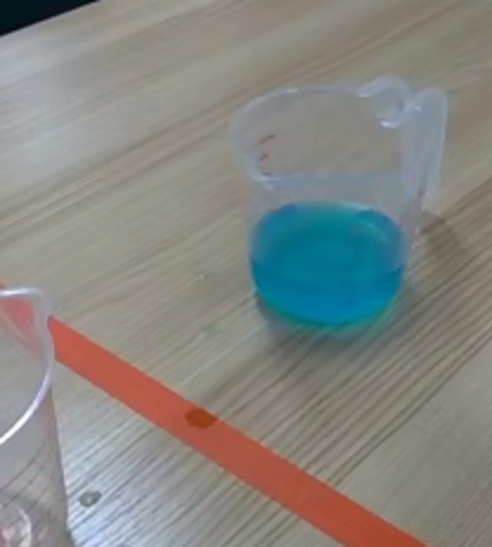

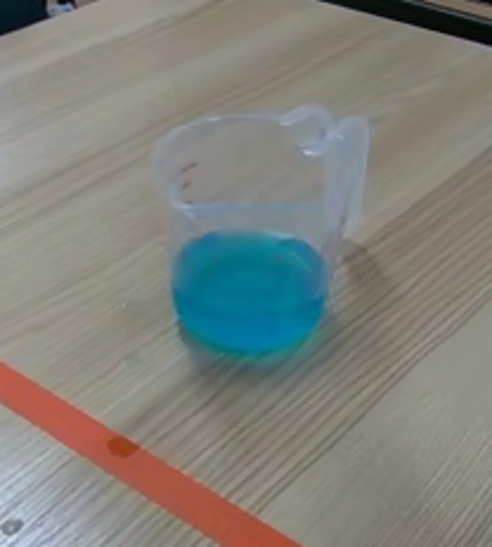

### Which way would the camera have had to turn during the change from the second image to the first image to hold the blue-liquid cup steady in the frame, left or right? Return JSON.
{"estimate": "right"}

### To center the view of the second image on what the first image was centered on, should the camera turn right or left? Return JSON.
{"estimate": "left"}

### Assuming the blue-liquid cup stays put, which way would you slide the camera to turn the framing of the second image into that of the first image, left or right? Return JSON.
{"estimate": "left"}

